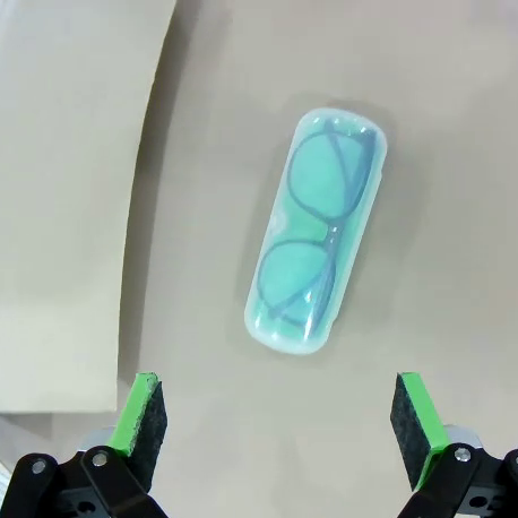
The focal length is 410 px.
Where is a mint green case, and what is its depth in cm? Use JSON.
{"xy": [314, 232], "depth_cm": 25.9}
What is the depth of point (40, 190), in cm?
22.8
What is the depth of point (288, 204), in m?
0.260
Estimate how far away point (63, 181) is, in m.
0.236
